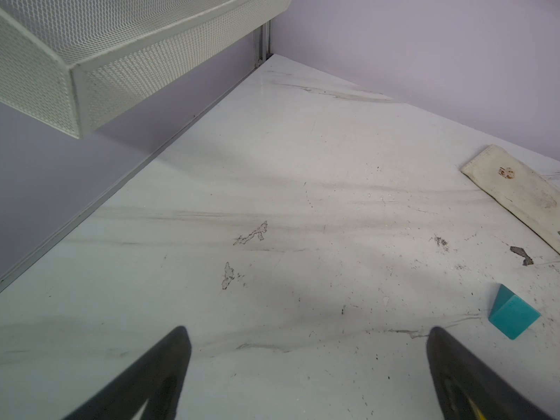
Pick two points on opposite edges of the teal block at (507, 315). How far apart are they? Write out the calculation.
Actual size ≈ 4.0 cm
Edge pixels: (498, 328), (521, 298)
Size in the image = √((521 − 498)² + (328 − 298)²) = 38 px
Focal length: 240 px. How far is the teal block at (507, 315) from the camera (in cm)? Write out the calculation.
Depth = focal length × actual size ÷ size in the image = 240 × 4.0 ÷ 38 = 25.3 cm
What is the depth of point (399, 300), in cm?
27.1
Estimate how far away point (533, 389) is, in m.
0.241
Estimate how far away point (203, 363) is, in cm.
21.2
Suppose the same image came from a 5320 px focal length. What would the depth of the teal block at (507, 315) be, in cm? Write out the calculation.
Depth = focal length × actual size ÷ size in the image = 5320 × 4.0 ÷ 38 = 560.0 cm
